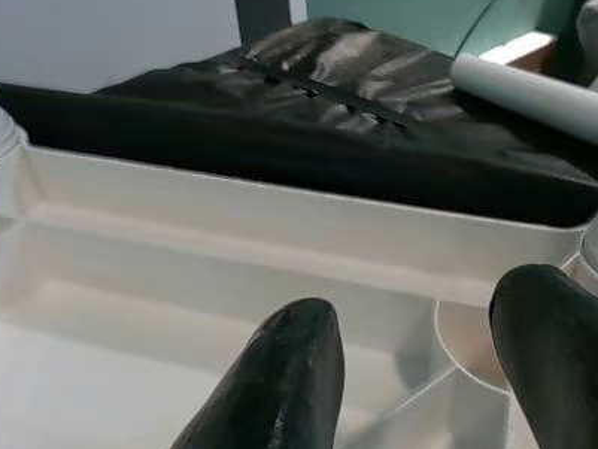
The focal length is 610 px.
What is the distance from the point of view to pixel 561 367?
7.1cm

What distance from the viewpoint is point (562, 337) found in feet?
0.240

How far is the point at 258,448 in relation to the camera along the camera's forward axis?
62mm

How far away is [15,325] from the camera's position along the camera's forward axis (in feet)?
0.905

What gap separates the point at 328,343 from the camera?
0.085 meters

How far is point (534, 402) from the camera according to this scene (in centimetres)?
8.1

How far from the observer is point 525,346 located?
0.084 m

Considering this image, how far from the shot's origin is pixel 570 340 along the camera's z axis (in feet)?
0.235
